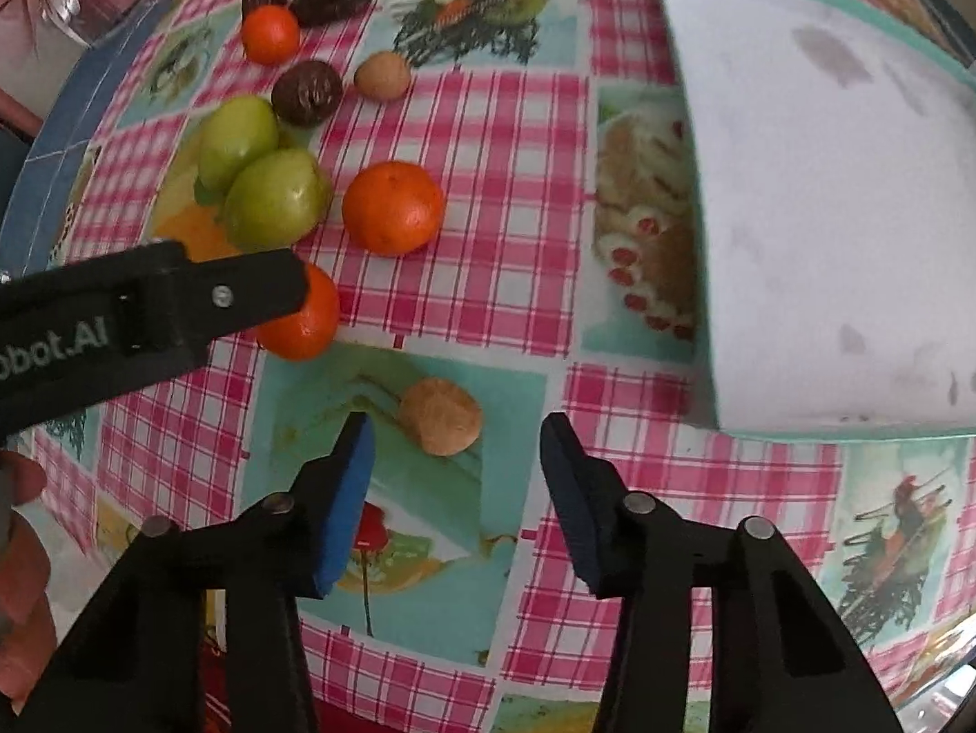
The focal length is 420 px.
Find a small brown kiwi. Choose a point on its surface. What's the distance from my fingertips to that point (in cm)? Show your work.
Where the fingertips would meet: pixel (457, 430), depth: about 12.9 cm
Small brown kiwi: pixel (442, 416), depth: about 13.2 cm
Ahead = object depth - fingertip depth = 13.2 - 12.9 = 0.3 cm
Right of the fingertips: about -0.5 cm
Down from the fingertips: about -0.4 cm
Distance = sqrt(ahead^2 + right^2 + down^2) = sqrt(0.3^2 + (-0.5)^2 + (-0.4)^2) = 0.7 cm
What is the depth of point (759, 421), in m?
0.118
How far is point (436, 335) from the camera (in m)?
0.152
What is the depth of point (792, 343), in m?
0.119
